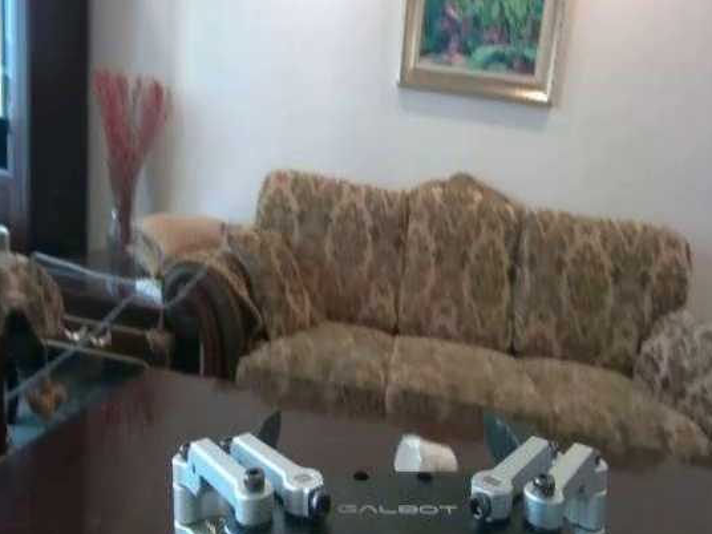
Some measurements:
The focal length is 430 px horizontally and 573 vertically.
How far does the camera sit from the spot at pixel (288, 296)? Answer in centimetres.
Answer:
169.6 cm
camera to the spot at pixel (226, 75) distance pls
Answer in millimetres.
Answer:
2362 mm
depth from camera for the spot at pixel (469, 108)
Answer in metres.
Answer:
2.224 m
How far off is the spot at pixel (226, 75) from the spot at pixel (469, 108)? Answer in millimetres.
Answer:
1311 mm
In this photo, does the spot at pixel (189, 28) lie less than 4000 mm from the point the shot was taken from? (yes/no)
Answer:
Yes
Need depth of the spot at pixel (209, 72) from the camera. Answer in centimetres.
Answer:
237.3 cm
